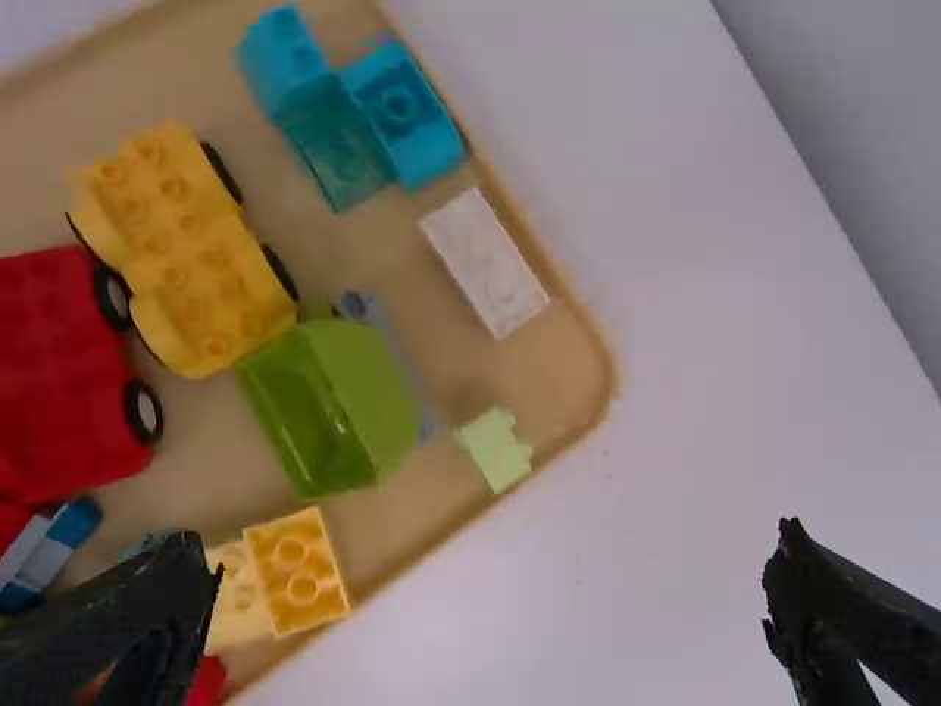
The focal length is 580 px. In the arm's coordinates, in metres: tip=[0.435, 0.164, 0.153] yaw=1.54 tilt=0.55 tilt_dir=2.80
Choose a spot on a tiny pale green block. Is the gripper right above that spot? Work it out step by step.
Tiny pale green block: at (497, 449)
Where the gripper would land: (414, 455)
Gap right in the image ~ 0.034 m
Gap up in the image ~ 0.005 m
Image right, in the arm's axes = (cos(yaw), sin(yaw)) = (cos(1.54), sin(1.54)) = (0.031, 1.000)
Image up, in the arm's axes = (-sin(yaw), cos(yaw)) = (-1.000, 0.031)
Move = gap right * image right + gap up * image up = 0.034 * (0.031, 1.000) + 0.005 * (-1.000, 0.031) = (-0.004, 0.034) m
Goal = tip + move = (0.435, 0.164) + (-0.004, 0.034) = (0.431, 0.198) m
Length of the move = sqrt((-0.004)**2 + 0.034**2) = 0.034 m
Lined up (within 0.02 m)? 0.034 >= 0.02, so no
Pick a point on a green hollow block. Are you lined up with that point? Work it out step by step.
Green hollow block: at (330, 406)
Where the gripper would land: (414, 455)
Gap right in the image ~ -0.035 m
Gap up in the image ~ 0.024 m
Image right, in the arm's axes = (cos(yaw), sin(yaw)) = (cos(1.54), sin(1.54)) = (0.031, 1.000)
Image up, in the arm's axes = (-sin(yaw), cos(yaw)) = (-1.000, 0.031)
Move = gap right * image right + gap up * image up = -0.035 * (0.031, 1.000) + 0.024 * (-1.000, 0.031) = (-0.025, -0.034) m
Goal = tip + move = (0.435, 0.164) + (-0.025, -0.034) = (0.410, 0.130) m
Length of the move = sqrt((-0.025)**2 + (-0.034)**2) = 0.042 m
Lined up (within 0.02 m)? 0.042 >= 0.02, so no
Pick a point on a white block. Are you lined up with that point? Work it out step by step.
White block: at (485, 262)
Where the gripper would land: (414, 455)
Gap right in the image ~ 0.031 m
Gap up in the image ~ 0.090 m
Image right, in the arm's axes = (cos(yaw), sin(yaw)) = (cos(1.54), sin(1.54)) = (0.031, 1.000)
Image up, in the arm's axes = (-sin(yaw), cos(yaw)) = (-1.000, 0.031)
Move = gap right * image right + gap up * image up = 0.031 * (0.031, 1.000) + 0.090 * (-1.000, 0.031) = (-0.089, 0.034) m
Goal = tip + move = (0.435, 0.164) + (-0.089, 0.034) = (0.346, 0.198) m
Length of the move = sqrt((-0.089)**2 + 0.034**2) = 0.095 m
Lined up (within 0.02 m)? 0.095 >= 0.02, so no
